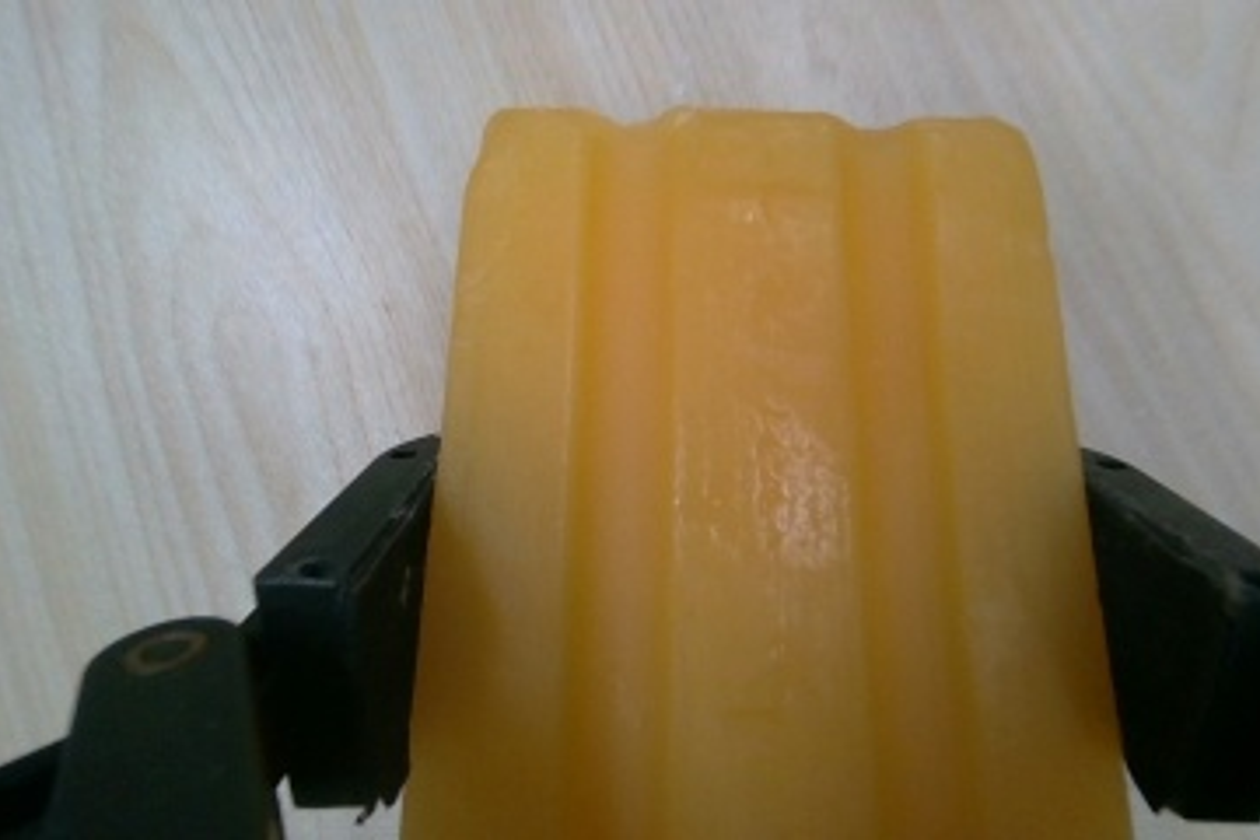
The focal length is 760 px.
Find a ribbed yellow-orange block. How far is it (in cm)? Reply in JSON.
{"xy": [764, 621], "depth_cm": 7.5}
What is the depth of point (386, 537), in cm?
7.0
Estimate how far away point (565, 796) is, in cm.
7.1
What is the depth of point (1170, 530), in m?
0.070
